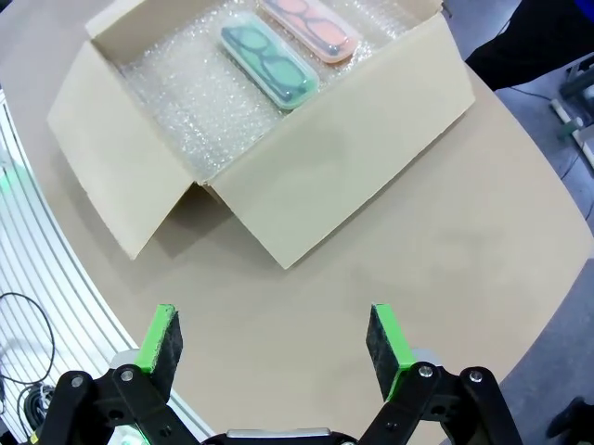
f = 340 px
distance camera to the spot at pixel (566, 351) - 116.6 centimeters
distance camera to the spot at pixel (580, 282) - 121.0 centimeters
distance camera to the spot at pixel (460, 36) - 130.0 centimeters
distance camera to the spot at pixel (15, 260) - 43.0 centimeters
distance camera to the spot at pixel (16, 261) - 43.1 centimeters
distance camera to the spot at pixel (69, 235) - 37.7 centimeters
